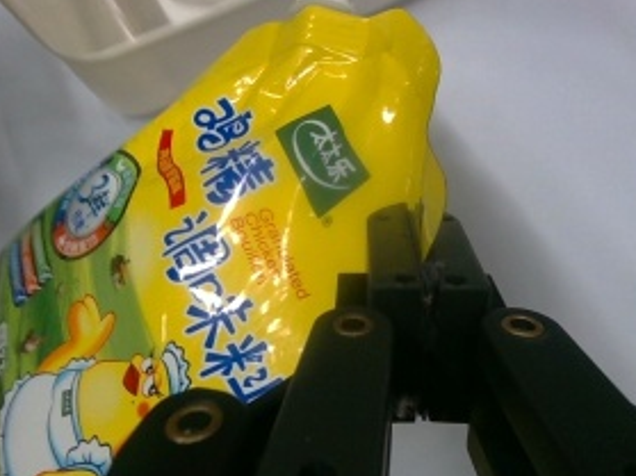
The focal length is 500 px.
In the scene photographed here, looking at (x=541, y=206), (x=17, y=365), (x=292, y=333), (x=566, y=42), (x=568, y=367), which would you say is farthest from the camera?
(x=566, y=42)

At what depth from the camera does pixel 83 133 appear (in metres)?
0.260

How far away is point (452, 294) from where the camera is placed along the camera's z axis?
7.6 centimetres

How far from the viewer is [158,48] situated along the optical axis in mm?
219

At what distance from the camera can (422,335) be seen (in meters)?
0.077

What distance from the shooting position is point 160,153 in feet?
0.556

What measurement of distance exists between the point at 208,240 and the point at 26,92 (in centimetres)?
19.7

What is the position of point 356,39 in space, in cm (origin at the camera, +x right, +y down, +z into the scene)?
(1.1, -5.8, 14.3)

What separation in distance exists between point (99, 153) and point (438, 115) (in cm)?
16.9

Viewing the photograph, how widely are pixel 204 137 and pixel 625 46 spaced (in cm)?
22.4

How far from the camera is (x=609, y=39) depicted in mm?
246

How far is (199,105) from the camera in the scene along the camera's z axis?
171mm

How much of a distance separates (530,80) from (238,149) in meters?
0.169

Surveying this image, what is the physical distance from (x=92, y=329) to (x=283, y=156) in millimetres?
80

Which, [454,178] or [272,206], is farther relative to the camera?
[454,178]

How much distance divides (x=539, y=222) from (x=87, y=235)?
0.177m

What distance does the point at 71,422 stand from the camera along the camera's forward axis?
149 millimetres

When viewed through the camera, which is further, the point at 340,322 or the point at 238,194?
the point at 238,194

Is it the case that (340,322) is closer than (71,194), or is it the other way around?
(340,322)

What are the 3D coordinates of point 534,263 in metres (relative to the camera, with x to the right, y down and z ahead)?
(0.091, 0.011, 0.201)

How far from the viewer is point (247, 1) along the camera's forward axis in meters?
0.217

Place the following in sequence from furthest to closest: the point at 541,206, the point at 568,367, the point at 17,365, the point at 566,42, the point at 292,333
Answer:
the point at 566,42
the point at 541,206
the point at 17,365
the point at 292,333
the point at 568,367

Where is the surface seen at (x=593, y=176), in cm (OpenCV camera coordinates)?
(12.5, -2.8, 21.4)
